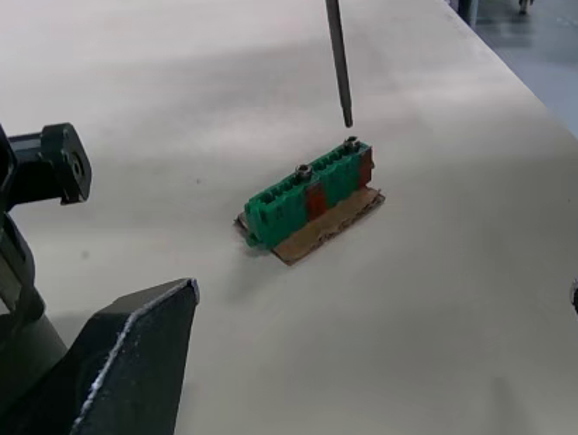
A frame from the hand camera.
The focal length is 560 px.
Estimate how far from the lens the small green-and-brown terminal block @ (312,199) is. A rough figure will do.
I'd estimate 6 inches.
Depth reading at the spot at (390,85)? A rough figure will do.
Somewhere near 10 inches.
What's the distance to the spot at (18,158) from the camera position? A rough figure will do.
Close to 4 inches.
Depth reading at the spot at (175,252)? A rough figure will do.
7 inches from the camera.
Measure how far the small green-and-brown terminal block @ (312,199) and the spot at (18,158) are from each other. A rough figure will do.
I'd say 3 inches.
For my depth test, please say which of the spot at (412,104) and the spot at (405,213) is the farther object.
That's the spot at (412,104).
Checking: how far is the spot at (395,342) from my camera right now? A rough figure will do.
That's 5 inches.
